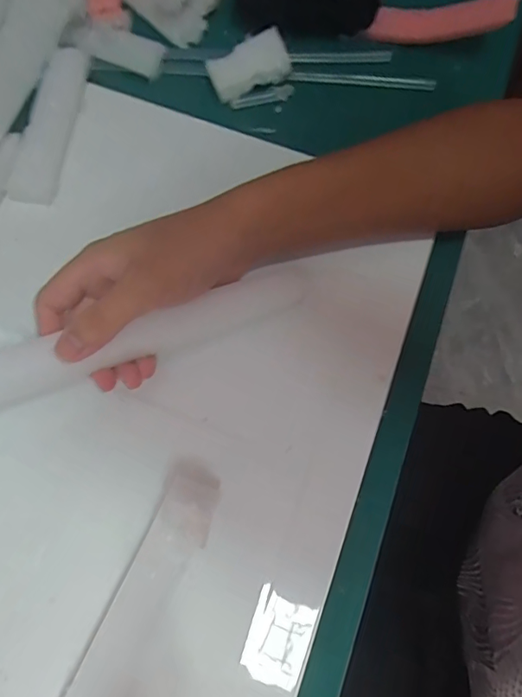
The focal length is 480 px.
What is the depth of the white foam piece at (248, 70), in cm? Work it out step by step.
Edge pixels: (212, 84), (287, 49)
Real size: about 6.3 cm
Size in pixels = sqrt((287 - 212)^2 + (84 - 49)^2) = 83 px
Distance = focal length * real size / size in pixels = 480 * 6.3 / 83 = 36.4 cm
